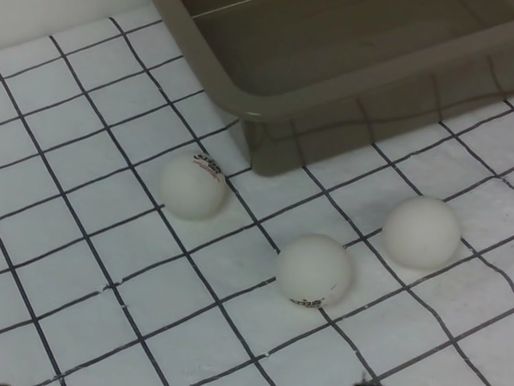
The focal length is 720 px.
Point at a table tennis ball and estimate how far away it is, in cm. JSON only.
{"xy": [313, 260], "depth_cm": 37.9}
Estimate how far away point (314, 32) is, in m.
0.528
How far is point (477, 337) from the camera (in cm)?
38.3
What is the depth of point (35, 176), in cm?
46.9
